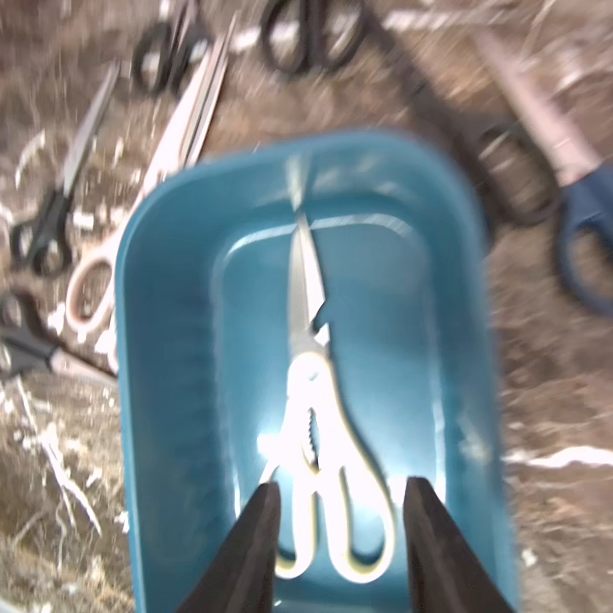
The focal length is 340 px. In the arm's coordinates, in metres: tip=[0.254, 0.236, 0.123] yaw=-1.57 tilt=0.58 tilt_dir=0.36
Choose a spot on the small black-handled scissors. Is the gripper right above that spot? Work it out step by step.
Small black-handled scissors: at (20, 352)
Where the gripper would land: (378, 414)
Gap right in the image ≈ -0.256 m
Gap up in the image ≈ 0.029 m
Image right, in the arm's axes = (cos(yaw), sin(yaw)) = (cos(-1.57), sin(-1.57)) = (0.001, -1.000)
Image up, in the arm's axes = (-sin(yaw), cos(yaw)) = (1.000, 0.001)
Move = gap right × image right + gap up × image up = -0.256 × (0.001, -1.000) + 0.029 × (1.000, 0.001) = (0.029, 0.256) m
Target = tip + move = (0.254, 0.236) + (0.029, 0.256) = (0.283, 0.492) m
Length of the move = √(0.029² + 0.256²) = 0.258 m
Lined up (within 0.02 m)? 0.258 ≥ 0.02, so no
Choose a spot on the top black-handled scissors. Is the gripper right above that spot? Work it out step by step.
Top black-handled scissors: at (313, 54)
Where the gripper would land: (378, 414)
Gap right in the image ≈ -0.038 m
Gap up in the image ≈ 0.201 m
Image right, in the arm's axes = (cos(yaw), sin(yaw)) = (cos(-1.57), sin(-1.57)) = (0.001, -1.000)
Image up, in the arm's axes = (-sin(yaw), cos(yaw)) = (1.000, 0.001)
Move = gap right × image right + gap up × image up = -0.038 × (0.001, -1.000) + 0.201 × (1.000, 0.001) = (0.201, 0.038) m
Target = tip + move = (0.254, 0.236) + (0.201, 0.038) = (0.455, 0.274) m
Length of the move = √(0.201² + 0.038²) = 0.205 m
Lined up (within 0.02 m)? 0.205 ≥ 0.02, so no
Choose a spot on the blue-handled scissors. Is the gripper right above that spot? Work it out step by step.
Blue-handled scissors: at (599, 188)
Where the gripper would land: (378, 414)
Gap right in the image ≈ 0.112 m
Gap up in the image ≈ 0.114 m
Image right, in the arm's axes = (cos(yaw), sin(yaw)) = (cos(-1.57), sin(-1.57)) = (0.001, -1.000)
Image up, in the arm's axes = (-sin(yaw), cos(yaw)) = (1.000, 0.001)
Move = gap right × image right + gap up × image up = 0.112 × (0.001, -1.000) + 0.114 × (1.000, 0.001) = (0.114, -0.112) m
Target = tip + move = (0.254, 0.236) + (0.114, -0.112) = (0.368, 0.124) m
Length of the move = √(0.114² + (-0.112)²) = 0.160 m
Lined up (within 0.02 m)? 0.160 ≥ 0.02, so no
